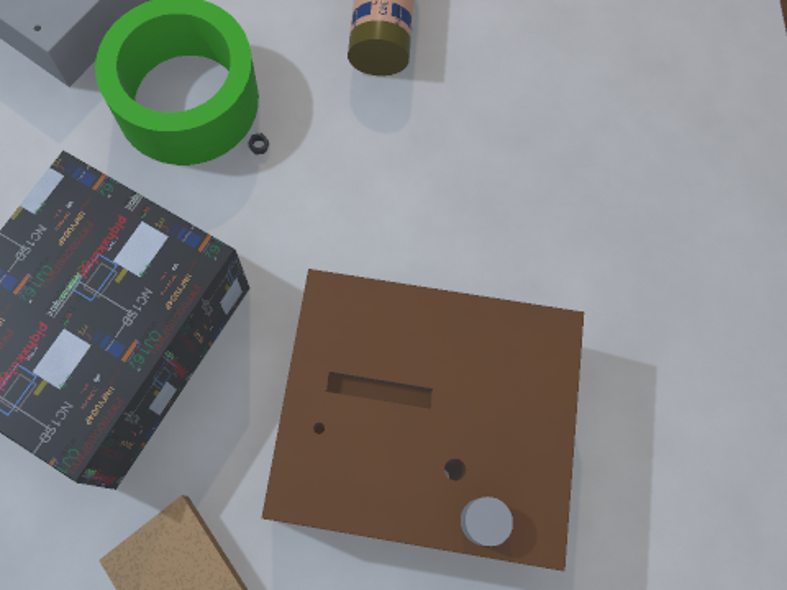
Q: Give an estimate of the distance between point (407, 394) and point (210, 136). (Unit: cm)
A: 21.9
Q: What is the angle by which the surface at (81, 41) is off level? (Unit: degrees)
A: 90
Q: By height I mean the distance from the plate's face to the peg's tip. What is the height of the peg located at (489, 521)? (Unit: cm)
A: 1.7
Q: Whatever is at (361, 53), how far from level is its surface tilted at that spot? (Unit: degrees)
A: 90
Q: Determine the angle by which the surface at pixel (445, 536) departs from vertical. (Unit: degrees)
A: 90
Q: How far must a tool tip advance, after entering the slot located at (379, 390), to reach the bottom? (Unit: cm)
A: 0.9
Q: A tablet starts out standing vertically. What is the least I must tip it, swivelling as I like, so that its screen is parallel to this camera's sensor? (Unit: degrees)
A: 73
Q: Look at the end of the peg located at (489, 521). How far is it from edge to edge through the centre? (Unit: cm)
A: 2.4
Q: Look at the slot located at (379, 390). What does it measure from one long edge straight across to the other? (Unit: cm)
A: 1.1
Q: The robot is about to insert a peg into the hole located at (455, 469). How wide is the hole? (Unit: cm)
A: 1.2
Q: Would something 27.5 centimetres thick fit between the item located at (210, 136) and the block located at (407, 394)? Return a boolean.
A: False
